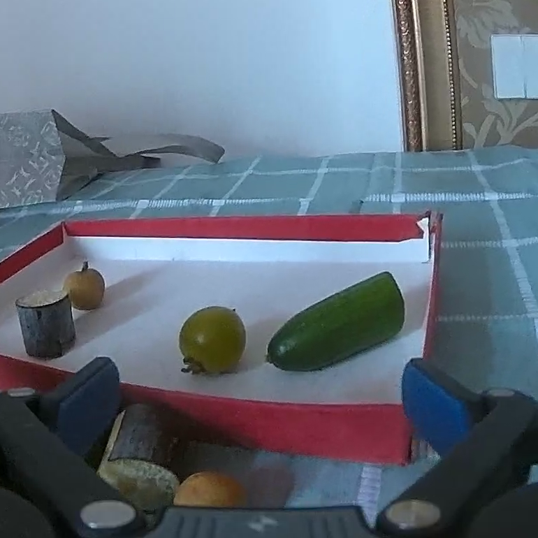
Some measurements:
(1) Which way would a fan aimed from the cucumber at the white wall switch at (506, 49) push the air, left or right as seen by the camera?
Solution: right
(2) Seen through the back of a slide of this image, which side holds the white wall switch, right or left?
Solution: left
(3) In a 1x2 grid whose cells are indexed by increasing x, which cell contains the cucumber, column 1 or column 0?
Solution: column 1
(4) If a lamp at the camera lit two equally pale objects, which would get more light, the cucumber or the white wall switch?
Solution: the cucumber
